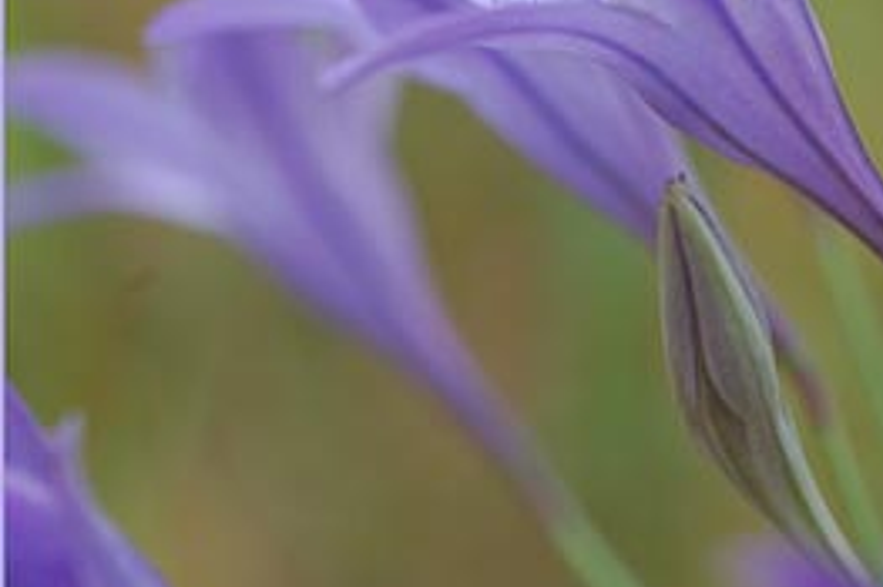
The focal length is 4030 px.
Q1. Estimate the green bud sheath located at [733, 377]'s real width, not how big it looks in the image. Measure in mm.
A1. 5 mm

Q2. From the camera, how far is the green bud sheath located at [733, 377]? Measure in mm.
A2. 180 mm

